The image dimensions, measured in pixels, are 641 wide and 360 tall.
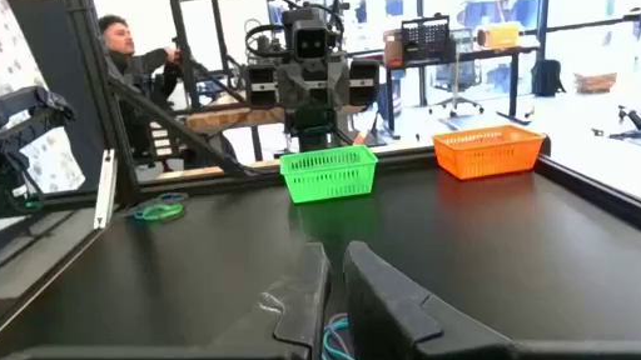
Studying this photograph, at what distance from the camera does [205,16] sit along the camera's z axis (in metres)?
2.771

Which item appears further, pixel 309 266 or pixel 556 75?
pixel 556 75

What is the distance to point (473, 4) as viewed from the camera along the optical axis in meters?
3.387

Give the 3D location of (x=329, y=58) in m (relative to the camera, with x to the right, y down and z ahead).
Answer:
(0.012, -0.166, 0.563)

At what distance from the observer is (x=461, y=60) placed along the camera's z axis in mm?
3010

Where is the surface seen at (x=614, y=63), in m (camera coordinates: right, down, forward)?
(2.434, -0.968, 3.498)

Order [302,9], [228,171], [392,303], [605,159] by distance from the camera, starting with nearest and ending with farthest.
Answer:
[392,303], [302,9], [228,171], [605,159]

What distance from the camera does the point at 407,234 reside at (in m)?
0.484

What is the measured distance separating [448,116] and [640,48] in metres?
1.659

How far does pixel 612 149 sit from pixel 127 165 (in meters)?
2.951

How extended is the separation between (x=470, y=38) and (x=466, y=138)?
8.795ft

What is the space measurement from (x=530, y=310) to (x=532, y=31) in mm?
3747

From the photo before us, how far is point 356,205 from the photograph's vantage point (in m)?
0.589

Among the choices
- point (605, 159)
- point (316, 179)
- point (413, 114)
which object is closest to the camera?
point (316, 179)

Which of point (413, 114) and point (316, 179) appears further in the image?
point (413, 114)

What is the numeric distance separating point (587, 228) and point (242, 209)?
0.450 meters

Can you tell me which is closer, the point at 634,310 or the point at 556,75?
the point at 634,310

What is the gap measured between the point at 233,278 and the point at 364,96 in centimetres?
31.1

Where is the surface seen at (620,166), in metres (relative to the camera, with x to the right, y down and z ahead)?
(1.701, -0.072, 2.368)

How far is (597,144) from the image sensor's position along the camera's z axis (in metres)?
2.783

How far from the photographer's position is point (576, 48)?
137.35 inches

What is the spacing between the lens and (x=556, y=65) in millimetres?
3510

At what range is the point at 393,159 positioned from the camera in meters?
0.765
